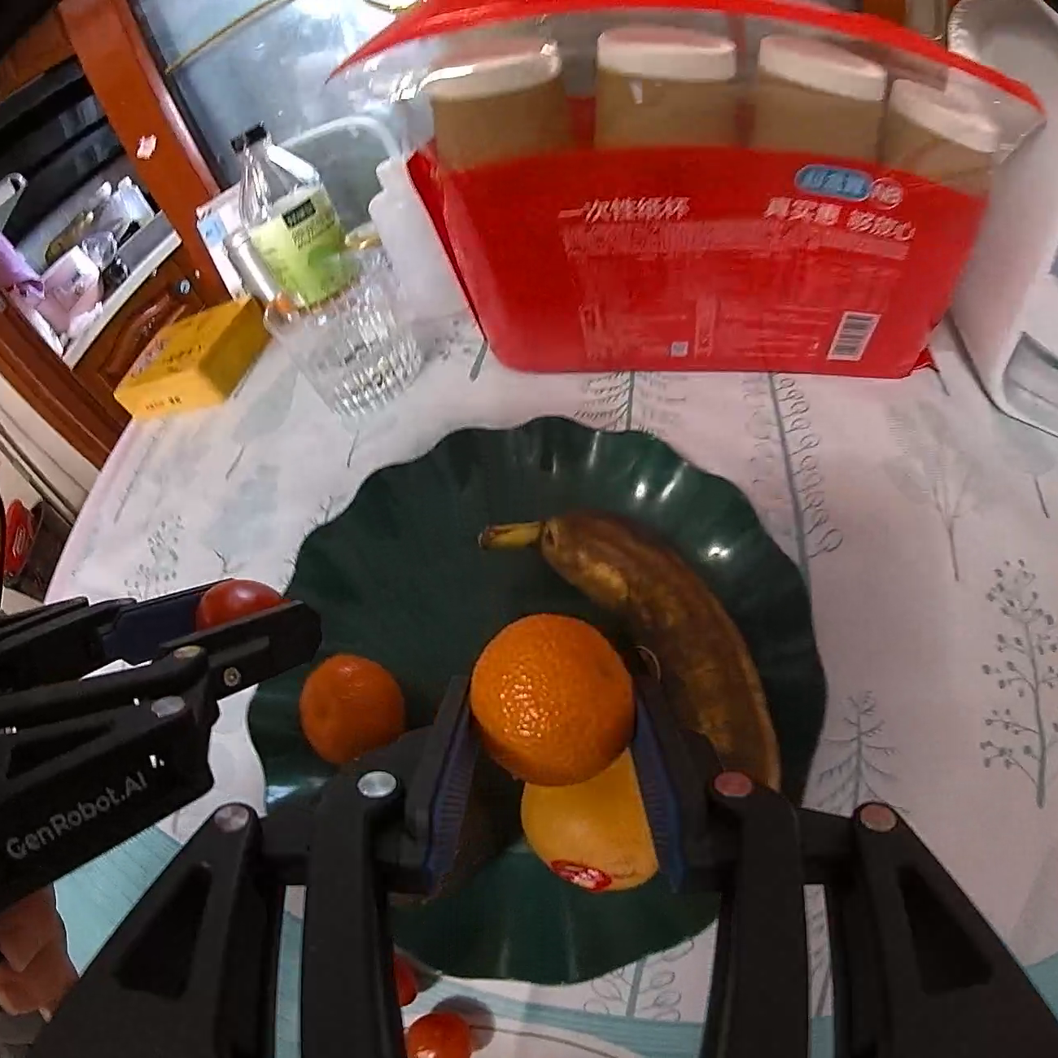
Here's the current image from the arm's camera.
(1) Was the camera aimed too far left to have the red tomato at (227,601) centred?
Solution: no
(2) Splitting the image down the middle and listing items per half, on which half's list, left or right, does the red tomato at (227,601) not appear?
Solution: right
